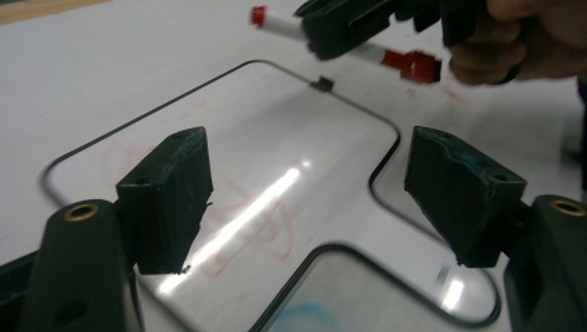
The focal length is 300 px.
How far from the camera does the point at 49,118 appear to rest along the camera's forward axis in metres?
0.213

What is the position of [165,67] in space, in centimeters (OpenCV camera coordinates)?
(-11.7, -9.0, 27.3)

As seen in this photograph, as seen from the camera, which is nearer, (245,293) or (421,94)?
(245,293)

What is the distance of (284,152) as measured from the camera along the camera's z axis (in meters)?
0.212

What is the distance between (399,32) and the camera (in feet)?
1.273

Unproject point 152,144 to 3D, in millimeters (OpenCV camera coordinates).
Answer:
(-96, -15, 204)

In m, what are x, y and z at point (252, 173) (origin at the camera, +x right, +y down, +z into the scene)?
(-0.027, 0.005, 0.197)

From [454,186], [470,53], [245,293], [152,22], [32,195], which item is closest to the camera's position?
[454,186]

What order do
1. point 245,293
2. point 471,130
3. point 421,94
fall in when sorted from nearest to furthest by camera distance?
point 245,293 → point 471,130 → point 421,94

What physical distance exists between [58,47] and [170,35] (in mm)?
100

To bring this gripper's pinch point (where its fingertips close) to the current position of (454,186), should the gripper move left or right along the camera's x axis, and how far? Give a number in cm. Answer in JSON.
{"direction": "right", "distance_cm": 4.3}

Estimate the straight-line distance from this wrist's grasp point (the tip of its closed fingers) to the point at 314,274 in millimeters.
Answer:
81

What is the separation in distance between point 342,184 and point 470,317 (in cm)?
9.9

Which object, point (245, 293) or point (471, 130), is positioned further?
point (471, 130)

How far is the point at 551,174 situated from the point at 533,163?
0.014 m

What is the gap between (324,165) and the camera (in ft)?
0.685

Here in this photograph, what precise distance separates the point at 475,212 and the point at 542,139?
259mm

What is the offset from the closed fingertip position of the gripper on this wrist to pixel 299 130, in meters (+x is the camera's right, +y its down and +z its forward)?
(0.000, -0.023, 0.122)

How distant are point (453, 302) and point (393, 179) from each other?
8.5 cm

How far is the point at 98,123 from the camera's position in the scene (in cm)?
21.5

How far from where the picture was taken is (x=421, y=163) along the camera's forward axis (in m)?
0.106

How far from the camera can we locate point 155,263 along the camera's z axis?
0.243 ft

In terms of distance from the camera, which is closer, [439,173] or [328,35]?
[439,173]

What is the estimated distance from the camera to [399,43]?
0.368m

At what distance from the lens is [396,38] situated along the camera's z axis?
1.237ft

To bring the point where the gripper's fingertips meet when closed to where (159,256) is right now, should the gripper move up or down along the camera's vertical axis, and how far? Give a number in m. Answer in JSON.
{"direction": "down", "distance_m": 0.027}

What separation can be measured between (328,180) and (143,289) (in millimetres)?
122
